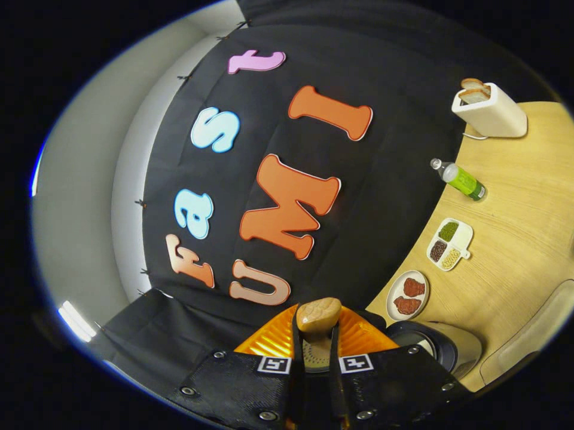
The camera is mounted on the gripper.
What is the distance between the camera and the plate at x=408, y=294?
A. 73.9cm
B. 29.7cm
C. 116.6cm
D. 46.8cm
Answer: D
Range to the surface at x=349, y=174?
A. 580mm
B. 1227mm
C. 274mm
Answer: A
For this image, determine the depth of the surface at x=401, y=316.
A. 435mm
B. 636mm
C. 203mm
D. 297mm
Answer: A
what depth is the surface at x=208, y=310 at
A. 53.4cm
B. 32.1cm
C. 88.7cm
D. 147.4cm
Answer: C
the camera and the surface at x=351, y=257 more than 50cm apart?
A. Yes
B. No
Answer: A
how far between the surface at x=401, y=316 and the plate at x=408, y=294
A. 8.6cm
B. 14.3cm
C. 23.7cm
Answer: A
